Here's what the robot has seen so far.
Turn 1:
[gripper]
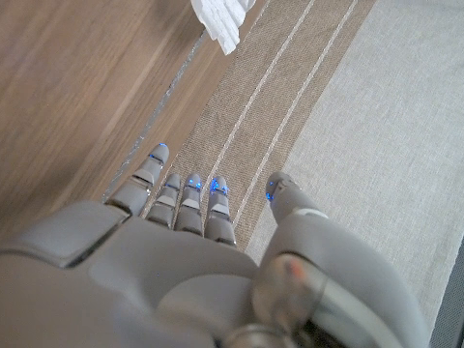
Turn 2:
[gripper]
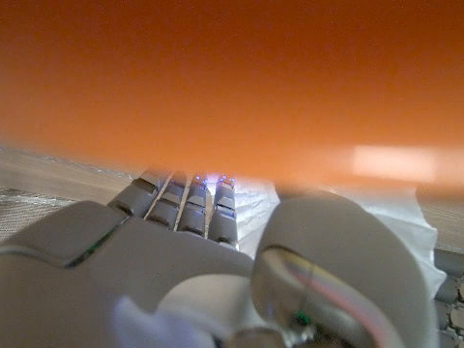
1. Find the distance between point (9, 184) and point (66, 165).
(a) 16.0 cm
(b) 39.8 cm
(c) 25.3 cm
(c) 25.3 cm
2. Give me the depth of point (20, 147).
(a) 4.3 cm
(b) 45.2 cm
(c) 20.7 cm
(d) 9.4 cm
(c) 20.7 cm
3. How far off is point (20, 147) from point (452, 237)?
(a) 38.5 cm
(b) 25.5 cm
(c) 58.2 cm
(c) 58.2 cm
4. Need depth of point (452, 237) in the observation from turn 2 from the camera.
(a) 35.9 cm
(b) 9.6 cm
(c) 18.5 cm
(a) 35.9 cm
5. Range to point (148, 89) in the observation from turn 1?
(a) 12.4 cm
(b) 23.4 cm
(b) 23.4 cm
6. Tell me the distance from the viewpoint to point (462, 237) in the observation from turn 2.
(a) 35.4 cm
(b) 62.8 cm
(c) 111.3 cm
(a) 35.4 cm
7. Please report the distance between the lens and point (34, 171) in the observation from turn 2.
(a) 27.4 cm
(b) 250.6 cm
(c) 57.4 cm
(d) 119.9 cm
(a) 27.4 cm
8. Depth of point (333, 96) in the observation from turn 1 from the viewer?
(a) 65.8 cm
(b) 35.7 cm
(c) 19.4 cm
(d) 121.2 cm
(a) 65.8 cm
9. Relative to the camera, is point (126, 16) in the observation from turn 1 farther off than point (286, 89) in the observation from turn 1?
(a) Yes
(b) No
(b) No
